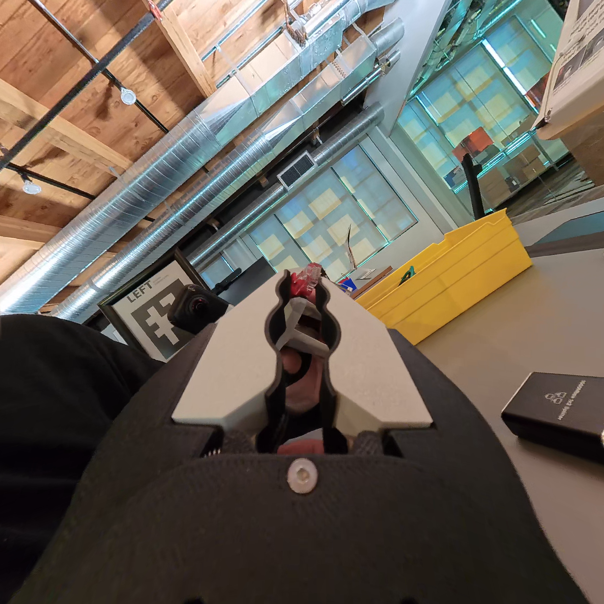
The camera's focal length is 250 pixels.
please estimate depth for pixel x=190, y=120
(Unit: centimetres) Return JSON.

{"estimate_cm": 253.3}

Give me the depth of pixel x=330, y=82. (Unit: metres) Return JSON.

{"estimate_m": 3.123}

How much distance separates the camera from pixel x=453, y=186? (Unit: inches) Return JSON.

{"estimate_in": 186.3}

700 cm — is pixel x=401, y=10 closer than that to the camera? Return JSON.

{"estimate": true}

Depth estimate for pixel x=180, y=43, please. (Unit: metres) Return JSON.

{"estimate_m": 2.058}

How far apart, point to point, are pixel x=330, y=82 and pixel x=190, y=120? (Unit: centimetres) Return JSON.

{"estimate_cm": 181.4}

